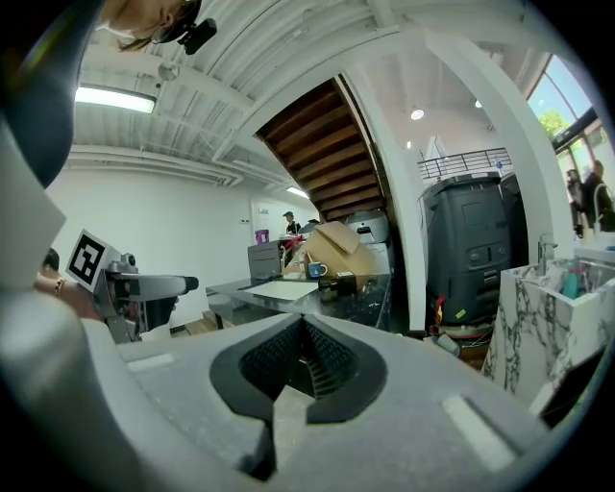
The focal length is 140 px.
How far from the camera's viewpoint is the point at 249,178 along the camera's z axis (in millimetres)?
3061

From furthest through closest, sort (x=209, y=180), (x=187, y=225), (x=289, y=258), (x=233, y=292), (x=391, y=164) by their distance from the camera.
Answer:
(x=209, y=180) > (x=187, y=225) > (x=289, y=258) > (x=391, y=164) > (x=233, y=292)

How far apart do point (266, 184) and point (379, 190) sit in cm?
252.9

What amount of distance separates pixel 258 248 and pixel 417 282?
1.359 m

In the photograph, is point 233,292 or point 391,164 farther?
point 391,164

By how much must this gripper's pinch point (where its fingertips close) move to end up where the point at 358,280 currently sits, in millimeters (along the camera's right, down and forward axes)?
(250, 119, 550)

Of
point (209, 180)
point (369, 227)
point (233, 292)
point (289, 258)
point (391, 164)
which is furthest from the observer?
point (209, 180)

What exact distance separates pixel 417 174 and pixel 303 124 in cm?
170.0

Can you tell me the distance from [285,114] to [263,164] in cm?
122.0

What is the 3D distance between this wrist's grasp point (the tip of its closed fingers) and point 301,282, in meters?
0.715

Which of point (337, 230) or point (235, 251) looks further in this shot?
point (235, 251)

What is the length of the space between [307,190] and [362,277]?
6.851 ft

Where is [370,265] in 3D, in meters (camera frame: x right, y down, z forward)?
(0.422, 0.147, 0.925)

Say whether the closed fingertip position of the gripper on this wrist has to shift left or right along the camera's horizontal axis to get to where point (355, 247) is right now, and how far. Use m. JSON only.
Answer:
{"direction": "right", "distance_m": 0.295}

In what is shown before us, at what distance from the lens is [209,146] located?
1801 millimetres

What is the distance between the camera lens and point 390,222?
233.3 cm

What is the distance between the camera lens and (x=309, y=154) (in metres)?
1.879

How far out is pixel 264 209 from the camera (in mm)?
3326

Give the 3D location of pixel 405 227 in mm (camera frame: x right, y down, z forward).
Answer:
(586, -100, 777)

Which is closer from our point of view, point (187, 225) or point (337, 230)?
point (337, 230)

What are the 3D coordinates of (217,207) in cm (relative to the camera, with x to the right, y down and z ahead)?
(-173.6, -71.1, 250.0)

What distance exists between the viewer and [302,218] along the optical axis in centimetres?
428.5

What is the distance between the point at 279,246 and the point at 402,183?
1.056 m

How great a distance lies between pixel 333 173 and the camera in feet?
7.007

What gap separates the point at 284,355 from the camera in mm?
77

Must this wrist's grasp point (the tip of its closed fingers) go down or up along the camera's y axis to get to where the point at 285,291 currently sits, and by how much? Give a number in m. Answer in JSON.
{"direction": "down", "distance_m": 0.163}

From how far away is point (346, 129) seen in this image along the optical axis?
1.532m
